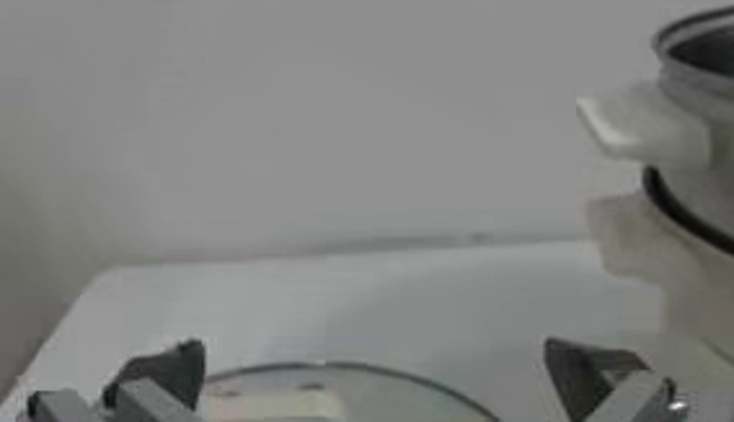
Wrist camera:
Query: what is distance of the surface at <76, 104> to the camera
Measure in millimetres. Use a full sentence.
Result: The surface at <76, 104> sits 723 mm from the camera.
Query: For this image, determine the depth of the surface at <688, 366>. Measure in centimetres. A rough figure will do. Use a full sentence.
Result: From where the picture was taken, the surface at <688, 366> is about 41 cm away.
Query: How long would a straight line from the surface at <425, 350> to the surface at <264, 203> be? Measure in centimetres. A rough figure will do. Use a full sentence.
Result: Measured in 3D, the distance from the surface at <425, 350> to the surface at <264, 203> is 23 cm.
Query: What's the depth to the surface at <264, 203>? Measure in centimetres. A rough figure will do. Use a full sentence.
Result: The surface at <264, 203> lies at roughly 75 cm from the camera.
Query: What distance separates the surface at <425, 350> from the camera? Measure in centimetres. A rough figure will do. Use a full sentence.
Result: The z-distance from the camera to the surface at <425, 350> is 59 cm.
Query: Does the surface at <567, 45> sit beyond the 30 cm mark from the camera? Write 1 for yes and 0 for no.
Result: 1
